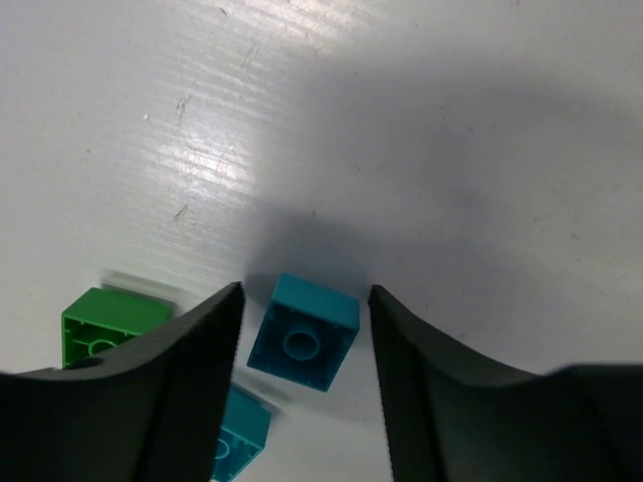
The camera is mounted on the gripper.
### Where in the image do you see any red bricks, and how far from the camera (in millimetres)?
I can't find the red bricks in this picture.

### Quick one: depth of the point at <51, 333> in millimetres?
168mm

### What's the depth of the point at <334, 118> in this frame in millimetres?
126mm

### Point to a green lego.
<100, 326>

